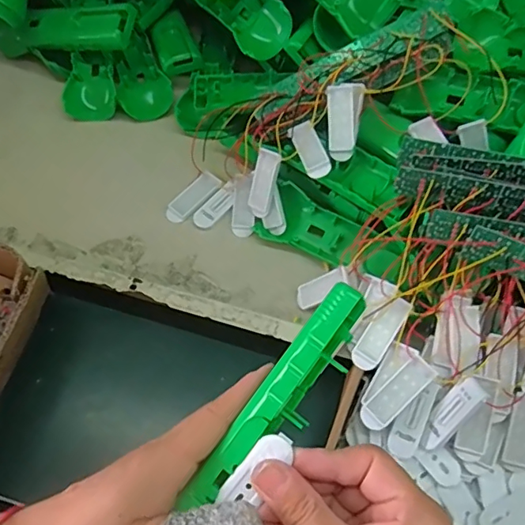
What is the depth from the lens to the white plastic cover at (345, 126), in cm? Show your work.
Edges: (344, 83), (344, 161)
Actual span across the view ~ 6.4 cm
Span in the image = 161 - 83 = 78 px
Focal length ~ 530 px
Depth = focal length * actual span / span in the image = 530 * 6.4 / 78 = 43.5 cm
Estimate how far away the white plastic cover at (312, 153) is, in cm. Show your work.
Edges: (298, 124), (323, 177)
Actual span across the view ~ 4.7 cm
Span in the image = sqrt((323 - 298)**2 + (177 - 124)**2) = 59 px
Depth = focal length * actual span / span in the image = 530 * 4.7 / 59 = 42.2 cm
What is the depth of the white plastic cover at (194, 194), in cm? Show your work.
Edges: (168, 220), (215, 176)
Actual span across the view ~ 5.8 cm
Span in the image = sqrt((215 - 168)**2 + (220 - 176)**2) = 64 px
Depth = focal length * actual span / span in the image = 530 * 5.8 / 64 = 48.0 cm
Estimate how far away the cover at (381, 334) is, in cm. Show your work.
Edges: (402, 299), (358, 368)
Actual span across the view ~ 5.7 cm
Span in the image = sqrt((402 - 358)**2 + (368 - 299)**2) = 82 px
Depth = focal length * actual span / span in the image = 530 * 5.7 / 82 = 36.8 cm
